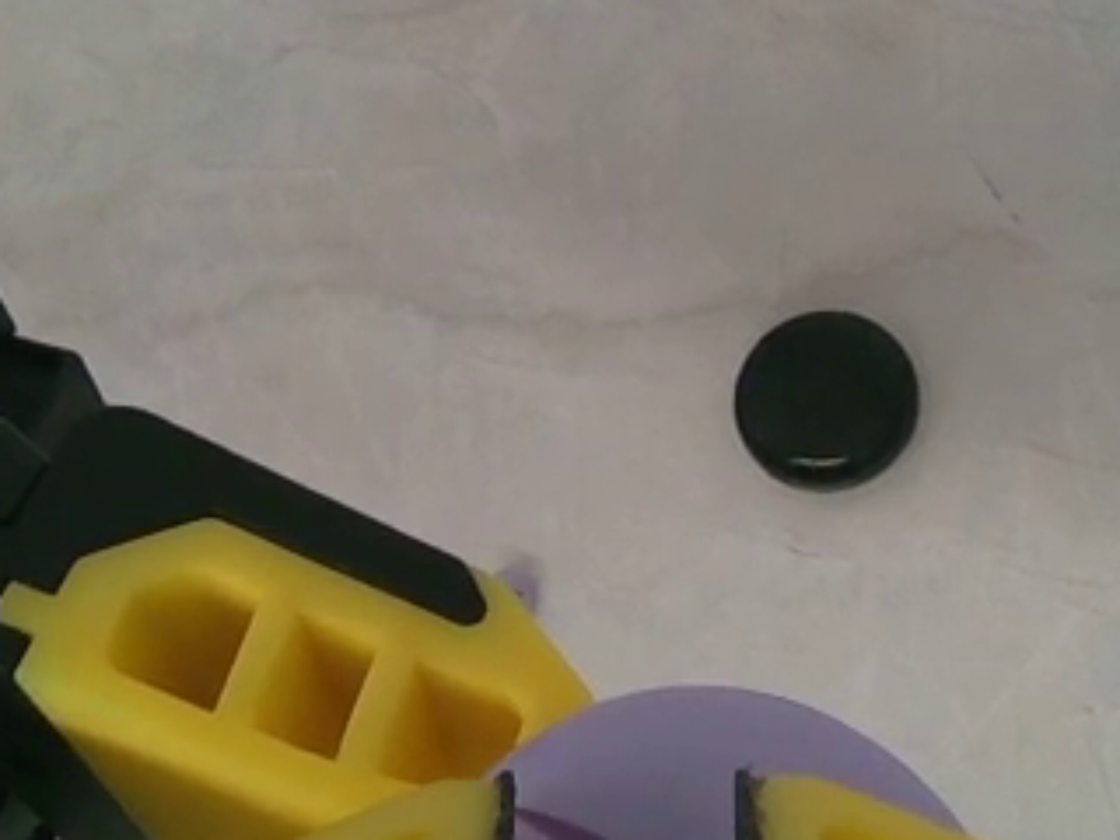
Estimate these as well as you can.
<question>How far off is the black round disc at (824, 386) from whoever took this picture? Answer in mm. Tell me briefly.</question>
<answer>The black round disc at (824, 386) is at a depth of 365 millimetres.</answer>
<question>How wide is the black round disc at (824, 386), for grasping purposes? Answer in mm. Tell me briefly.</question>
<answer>The real width of the black round disc at (824, 386) is roughly 48 millimetres.</answer>
